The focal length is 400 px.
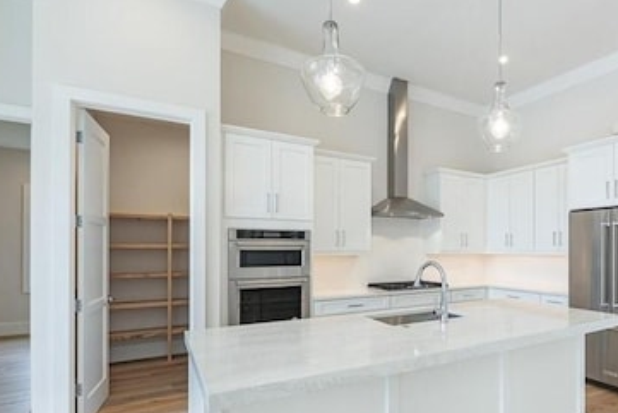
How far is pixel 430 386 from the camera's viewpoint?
1.92 metres

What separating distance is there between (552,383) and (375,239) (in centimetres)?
289

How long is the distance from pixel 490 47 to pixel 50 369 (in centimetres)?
473

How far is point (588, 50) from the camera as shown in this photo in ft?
13.2

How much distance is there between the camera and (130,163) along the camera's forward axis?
5461 millimetres

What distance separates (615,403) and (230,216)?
371 cm

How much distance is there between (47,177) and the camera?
3187mm

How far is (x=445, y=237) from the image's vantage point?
16.1 ft

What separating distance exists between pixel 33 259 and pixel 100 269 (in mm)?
662

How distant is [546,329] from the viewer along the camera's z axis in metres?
1.94

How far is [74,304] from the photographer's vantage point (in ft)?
10.4

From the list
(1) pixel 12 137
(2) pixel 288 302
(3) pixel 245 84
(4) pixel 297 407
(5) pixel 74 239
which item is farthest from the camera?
(1) pixel 12 137

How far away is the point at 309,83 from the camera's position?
92.2 inches

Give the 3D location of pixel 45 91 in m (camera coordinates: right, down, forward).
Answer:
(-1.68, -0.73, 3.22)

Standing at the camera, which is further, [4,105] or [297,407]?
[4,105]

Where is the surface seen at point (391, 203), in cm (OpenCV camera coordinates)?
(102, -2, 467)

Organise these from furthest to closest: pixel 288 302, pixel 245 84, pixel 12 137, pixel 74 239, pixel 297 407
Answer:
pixel 12 137
pixel 245 84
pixel 288 302
pixel 74 239
pixel 297 407

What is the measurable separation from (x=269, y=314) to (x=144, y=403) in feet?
4.14

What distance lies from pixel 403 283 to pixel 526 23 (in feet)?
10.1

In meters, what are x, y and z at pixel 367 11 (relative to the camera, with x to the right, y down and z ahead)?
(0.59, -1.72, 3.78)

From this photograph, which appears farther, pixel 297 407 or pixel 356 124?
pixel 356 124

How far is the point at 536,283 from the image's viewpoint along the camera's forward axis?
4.74 meters

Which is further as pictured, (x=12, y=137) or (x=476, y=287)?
(x=12, y=137)
